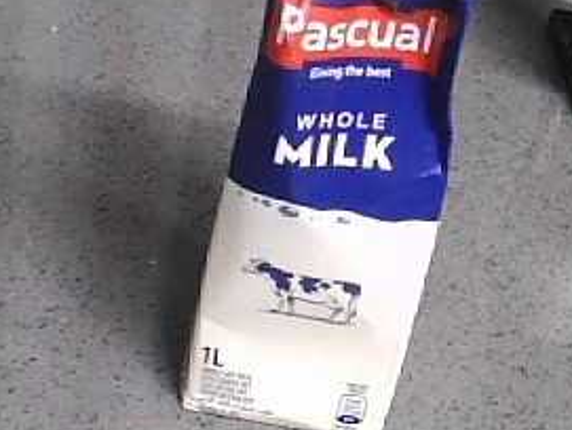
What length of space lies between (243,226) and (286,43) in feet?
0.211

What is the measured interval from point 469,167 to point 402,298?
0.230 meters

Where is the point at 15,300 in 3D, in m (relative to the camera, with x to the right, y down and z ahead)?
(-0.102, 0.033, 0.417)

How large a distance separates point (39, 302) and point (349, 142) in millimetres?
168

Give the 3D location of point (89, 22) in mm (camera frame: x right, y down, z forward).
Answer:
(-107, -106, 603)

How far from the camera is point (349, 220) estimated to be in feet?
1.037

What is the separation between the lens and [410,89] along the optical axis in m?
0.303

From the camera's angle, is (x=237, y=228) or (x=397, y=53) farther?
(x=237, y=228)

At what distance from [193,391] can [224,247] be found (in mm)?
69

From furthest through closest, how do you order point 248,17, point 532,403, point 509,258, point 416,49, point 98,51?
point 248,17, point 98,51, point 509,258, point 532,403, point 416,49

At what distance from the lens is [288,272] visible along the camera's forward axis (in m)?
0.332

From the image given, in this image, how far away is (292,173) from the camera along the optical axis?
12.00 inches

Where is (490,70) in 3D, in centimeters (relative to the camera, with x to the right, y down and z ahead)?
(12.9, -9.2, 64.9)

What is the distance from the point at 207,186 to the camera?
497 millimetres

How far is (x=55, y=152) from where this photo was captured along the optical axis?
0.499 meters

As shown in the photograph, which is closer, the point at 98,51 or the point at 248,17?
the point at 98,51

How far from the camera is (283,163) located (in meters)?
0.303

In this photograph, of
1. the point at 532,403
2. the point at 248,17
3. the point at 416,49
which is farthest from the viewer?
the point at 248,17

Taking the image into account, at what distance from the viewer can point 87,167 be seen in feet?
1.621

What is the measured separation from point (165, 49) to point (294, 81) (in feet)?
1.041

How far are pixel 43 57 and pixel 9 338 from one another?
0.210 meters

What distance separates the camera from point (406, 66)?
0.300 metres

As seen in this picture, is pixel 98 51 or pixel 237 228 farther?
pixel 98 51
